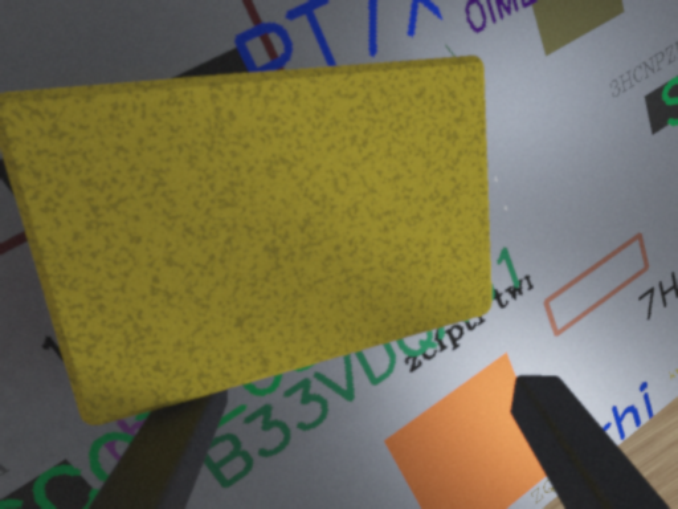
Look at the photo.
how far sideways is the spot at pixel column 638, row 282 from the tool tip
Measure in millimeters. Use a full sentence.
Taken left-right from the claw, the spot at pixel column 638, row 282 is located 107 mm right.
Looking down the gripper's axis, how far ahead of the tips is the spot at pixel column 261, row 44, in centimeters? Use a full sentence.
Depth-wise, along the approach, the spot at pixel column 261, row 44 lies in front of the fingers by 1.6 cm.
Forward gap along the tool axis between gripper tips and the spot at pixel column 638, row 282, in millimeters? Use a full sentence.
The approach-axis offset between the TCP and the spot at pixel column 638, row 282 is 63 mm.
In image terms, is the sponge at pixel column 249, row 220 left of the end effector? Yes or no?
yes
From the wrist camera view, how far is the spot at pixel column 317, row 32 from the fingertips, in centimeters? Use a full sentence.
The spot at pixel column 317, row 32 sits 9.3 cm from the gripper's fingertips.
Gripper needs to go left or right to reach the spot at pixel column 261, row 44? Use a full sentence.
To bring the tool in line with the spot at pixel column 261, row 44, nudge it left.
